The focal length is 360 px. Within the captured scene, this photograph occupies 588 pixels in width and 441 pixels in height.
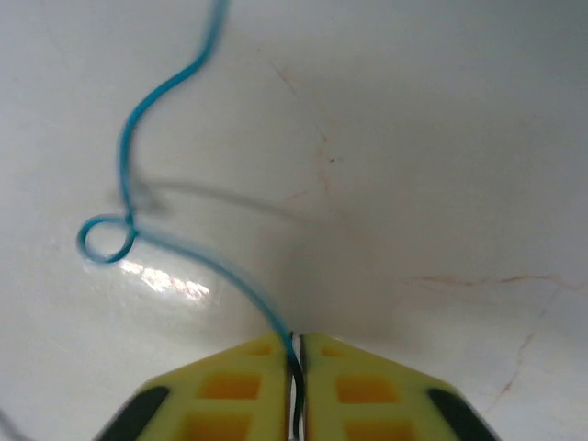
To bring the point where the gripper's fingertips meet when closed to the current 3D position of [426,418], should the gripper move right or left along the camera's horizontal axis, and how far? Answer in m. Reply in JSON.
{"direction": "right", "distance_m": 0.020}

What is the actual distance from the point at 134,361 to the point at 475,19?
0.406 ft

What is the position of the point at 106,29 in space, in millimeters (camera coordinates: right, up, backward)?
(-42, 43, -81)

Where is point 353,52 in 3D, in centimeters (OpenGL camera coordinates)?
(1.4, 3.8, -8.2)

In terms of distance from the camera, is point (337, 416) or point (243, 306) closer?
point (337, 416)

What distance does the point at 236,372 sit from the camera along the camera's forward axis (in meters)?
0.071

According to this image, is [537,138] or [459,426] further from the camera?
[537,138]

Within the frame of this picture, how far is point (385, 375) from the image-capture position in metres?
0.069

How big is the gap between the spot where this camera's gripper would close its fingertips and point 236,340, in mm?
19

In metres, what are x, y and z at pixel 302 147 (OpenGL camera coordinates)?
(0.003, 0.018, -0.087)

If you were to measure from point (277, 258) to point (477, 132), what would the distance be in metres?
0.058

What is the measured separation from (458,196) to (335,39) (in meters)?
0.048

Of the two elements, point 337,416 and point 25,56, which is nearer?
point 337,416

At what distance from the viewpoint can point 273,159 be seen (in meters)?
0.088

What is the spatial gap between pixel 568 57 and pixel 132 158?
10.4cm

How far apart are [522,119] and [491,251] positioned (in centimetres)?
3.3

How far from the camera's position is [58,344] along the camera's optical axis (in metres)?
0.103

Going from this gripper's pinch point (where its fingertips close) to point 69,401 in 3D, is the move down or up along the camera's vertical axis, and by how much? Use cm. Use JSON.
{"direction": "down", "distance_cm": 2.1}

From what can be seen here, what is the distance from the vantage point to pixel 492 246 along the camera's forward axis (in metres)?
0.093

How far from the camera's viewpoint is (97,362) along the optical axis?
104mm

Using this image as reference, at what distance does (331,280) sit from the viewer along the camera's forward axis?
0.096 meters

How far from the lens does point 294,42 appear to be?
0.266 ft

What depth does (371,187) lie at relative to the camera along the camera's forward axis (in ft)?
0.294

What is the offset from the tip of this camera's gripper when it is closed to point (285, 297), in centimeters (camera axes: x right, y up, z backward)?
(-0.3, 1.3, -0.4)

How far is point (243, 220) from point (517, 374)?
90 millimetres
